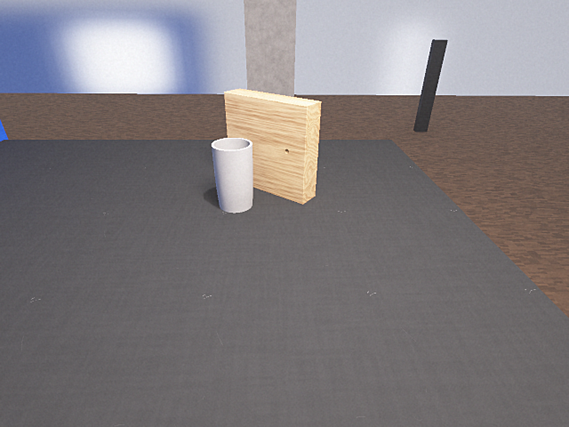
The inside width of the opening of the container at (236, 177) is 5.0cm.
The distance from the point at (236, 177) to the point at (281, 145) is 8.5cm.
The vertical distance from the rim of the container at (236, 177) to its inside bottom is 9.1cm.
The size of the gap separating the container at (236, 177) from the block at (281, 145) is 3.4cm.
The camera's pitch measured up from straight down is 60°.
